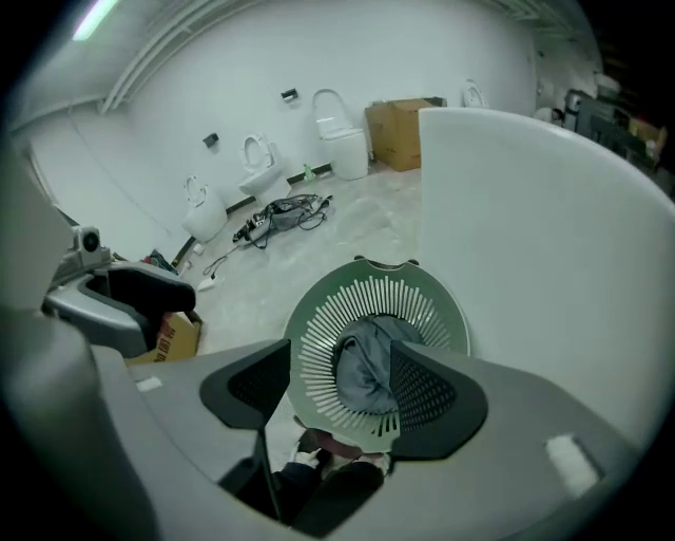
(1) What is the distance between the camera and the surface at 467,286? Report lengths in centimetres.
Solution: 20.0cm.
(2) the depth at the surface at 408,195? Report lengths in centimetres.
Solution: Its depth is about 103.9cm.
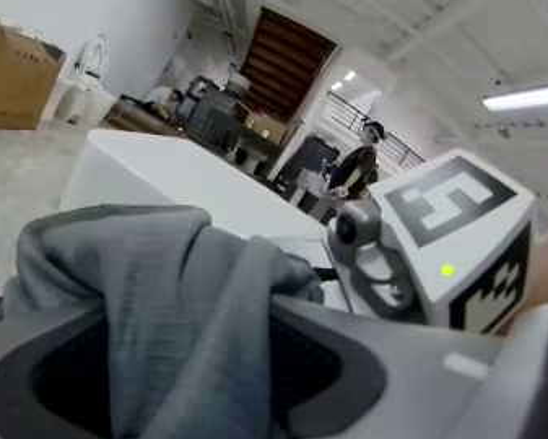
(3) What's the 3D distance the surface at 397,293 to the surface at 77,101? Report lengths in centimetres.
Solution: 257.1cm or so.
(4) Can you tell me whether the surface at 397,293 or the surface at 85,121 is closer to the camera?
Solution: The surface at 397,293, it seems.
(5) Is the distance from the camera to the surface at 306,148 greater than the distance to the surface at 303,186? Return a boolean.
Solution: True
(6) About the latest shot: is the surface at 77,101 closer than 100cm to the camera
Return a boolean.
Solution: False
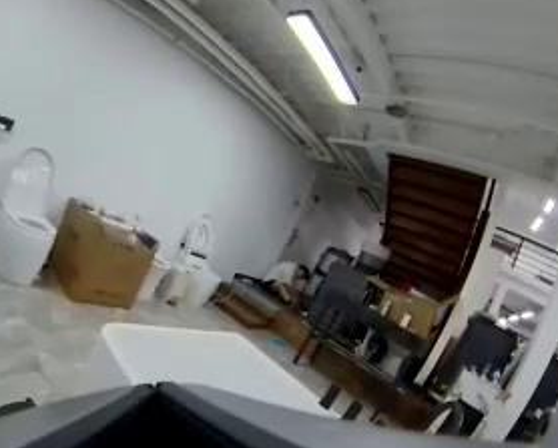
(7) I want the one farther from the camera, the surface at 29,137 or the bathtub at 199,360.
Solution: It's the surface at 29,137.
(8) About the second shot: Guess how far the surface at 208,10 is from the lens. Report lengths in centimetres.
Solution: About 355.9cm from the camera.
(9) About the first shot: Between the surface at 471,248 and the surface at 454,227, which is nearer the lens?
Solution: Pretty sure it's the surface at 471,248.
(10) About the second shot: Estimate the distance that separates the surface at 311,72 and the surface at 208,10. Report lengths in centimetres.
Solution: Straight line: 229.0cm.
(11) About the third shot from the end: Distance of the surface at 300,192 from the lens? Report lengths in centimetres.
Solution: The surface at 300,192 sits about 166.6cm away.
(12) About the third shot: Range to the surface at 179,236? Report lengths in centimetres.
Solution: The camera is 337.1cm from the surface at 179,236.
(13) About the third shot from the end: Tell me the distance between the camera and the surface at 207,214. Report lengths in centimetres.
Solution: The camera is 160.7cm from the surface at 207,214.
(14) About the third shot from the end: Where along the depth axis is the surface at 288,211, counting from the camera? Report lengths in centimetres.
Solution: Roughly 122.3cm.
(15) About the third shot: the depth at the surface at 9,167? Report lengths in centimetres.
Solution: About 170.2cm from the camera.
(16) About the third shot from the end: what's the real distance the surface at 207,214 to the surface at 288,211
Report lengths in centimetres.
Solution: Best guess: 127.9cm.
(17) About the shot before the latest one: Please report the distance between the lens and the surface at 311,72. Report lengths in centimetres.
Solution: The camera is 391.9cm from the surface at 311,72.
